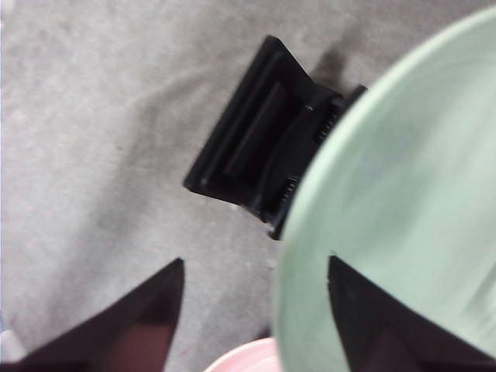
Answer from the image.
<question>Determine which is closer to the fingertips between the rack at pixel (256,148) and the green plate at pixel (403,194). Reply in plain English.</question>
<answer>It's the green plate.</answer>
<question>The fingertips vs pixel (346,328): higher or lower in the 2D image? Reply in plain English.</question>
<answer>The fingertips are higher in the 2D image.</answer>
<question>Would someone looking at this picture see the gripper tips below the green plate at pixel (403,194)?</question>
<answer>Yes.</answer>
